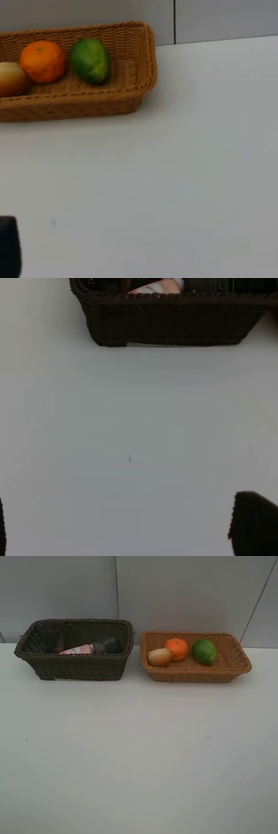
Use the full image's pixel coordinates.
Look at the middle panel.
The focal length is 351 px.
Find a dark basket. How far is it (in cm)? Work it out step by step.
Pixel: (175, 321)
Edges: (84, 312), (265, 312)
Apparent size = 265 - 84 = 181 px
True size ≈ 24.3 cm
Distance = focal length · true size / apparent size = 351 · 24.3 / 181 = 47.1 cm
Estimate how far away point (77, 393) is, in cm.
47.4
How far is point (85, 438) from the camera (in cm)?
43.3
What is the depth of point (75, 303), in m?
0.58
